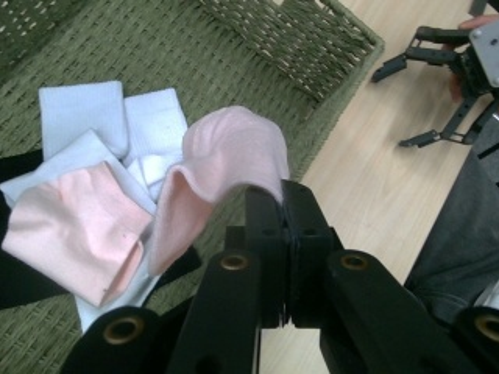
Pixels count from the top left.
[INFO] the pink cloth at 78,225 aperture needed (inches): 3.7
[INFO] est. distance the pink cloth at 78,225 to the white cloth at 81,106 (inches): 4.6
[INFO] the white cloth at 81,106 z distance from camera (inches): 11.6
